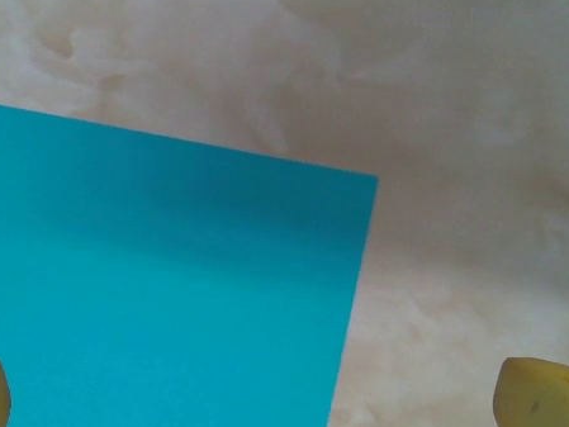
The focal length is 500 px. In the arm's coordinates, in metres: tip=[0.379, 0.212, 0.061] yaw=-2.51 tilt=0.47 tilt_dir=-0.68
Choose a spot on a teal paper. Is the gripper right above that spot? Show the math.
Teal paper: pixel (155, 284)
Where the gripper would land: (275, 318)
Gap right in the image ≈ -0.036 m
Gap up in the image ≈ 0.010 m
Image right, in the arm's axes = (cos(yaw), sin(yaw)) = (cos(-2.51), sin(-2.51)) = (-0.807, -0.590)
Image up, in the arm's axes = (-sin(yaw), cos(yaw)) = (0.590, -0.807)
Move = gap right · image right + gap up · image up = -0.036 · (-0.807, -0.590) + 0.010 · (0.590, -0.807) = (0.035, 0.013) m
Goal = tip + move = (0.379, 0.212) + (0.035, 0.013) = (0.414, 0.225) m
Length of the move = √(0.035² + 0.013²) = 0.037 m
Lined up (within 0.02 m)? 0.037 ≥ 0.02, so no
